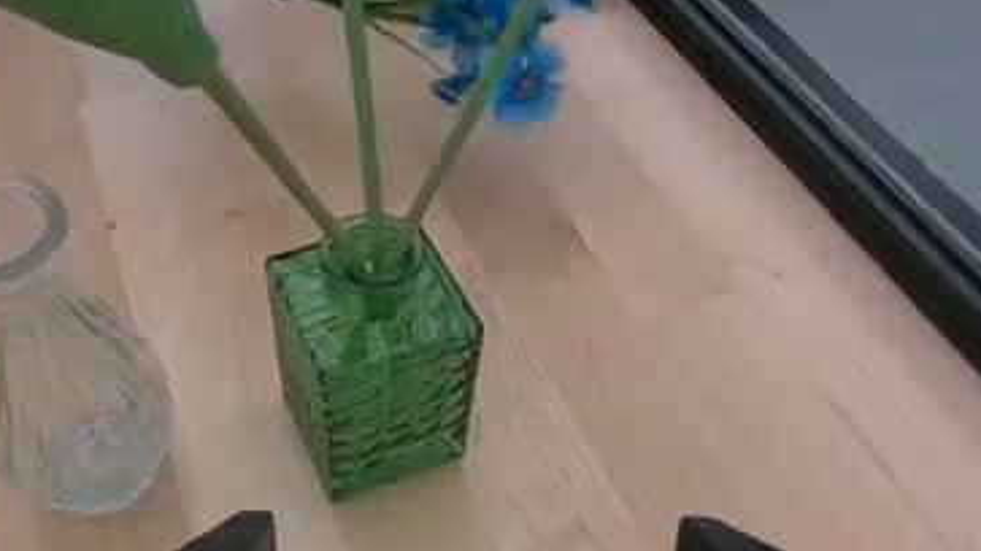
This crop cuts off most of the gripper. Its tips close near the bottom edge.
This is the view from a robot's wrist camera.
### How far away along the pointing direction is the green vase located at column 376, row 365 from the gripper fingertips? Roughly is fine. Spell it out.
Fourteen centimetres.

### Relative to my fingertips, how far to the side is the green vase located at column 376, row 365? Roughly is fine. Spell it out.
Left: two centimetres.

